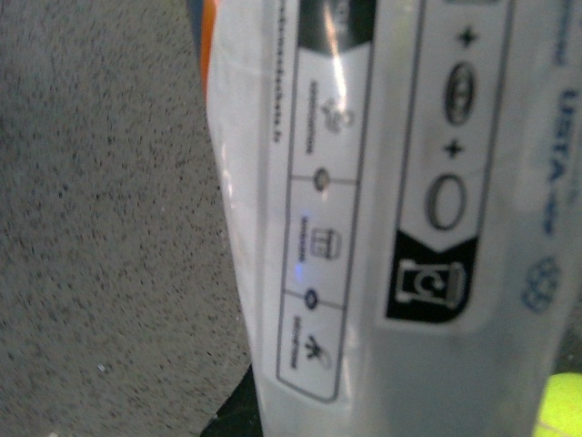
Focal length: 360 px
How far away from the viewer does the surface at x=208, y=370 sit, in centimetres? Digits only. 22.6
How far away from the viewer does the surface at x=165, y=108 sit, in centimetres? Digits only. 24.8
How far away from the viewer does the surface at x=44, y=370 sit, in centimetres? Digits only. 21.2
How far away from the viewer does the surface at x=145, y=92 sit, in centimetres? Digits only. 24.7
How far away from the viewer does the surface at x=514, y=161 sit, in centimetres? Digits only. 4.8
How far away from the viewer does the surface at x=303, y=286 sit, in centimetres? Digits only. 5.5
